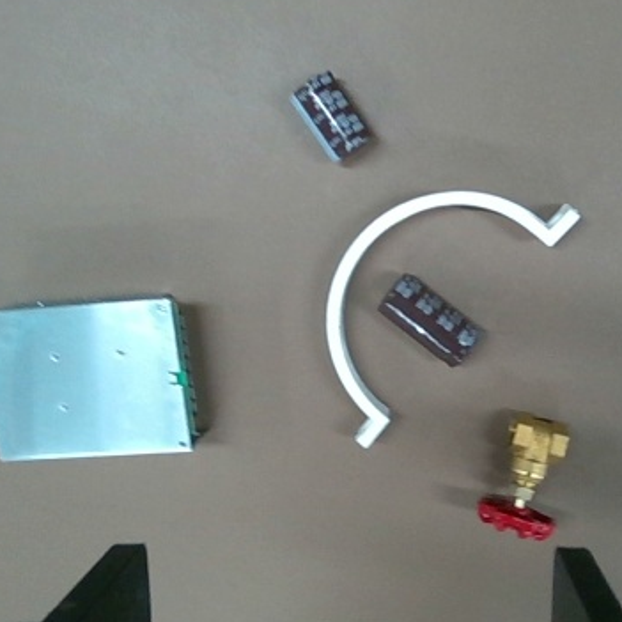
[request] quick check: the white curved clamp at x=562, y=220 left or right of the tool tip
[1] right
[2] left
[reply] [1]
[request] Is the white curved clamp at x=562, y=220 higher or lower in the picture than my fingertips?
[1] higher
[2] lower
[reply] [1]
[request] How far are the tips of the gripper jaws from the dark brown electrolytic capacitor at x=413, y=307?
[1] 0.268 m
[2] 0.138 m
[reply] [1]
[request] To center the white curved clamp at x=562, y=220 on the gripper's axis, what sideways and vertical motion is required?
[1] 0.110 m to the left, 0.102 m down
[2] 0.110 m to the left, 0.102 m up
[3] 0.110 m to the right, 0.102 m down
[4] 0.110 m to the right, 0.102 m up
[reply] [4]
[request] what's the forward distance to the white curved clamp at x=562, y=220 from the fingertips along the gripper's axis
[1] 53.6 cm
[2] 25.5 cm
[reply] [2]
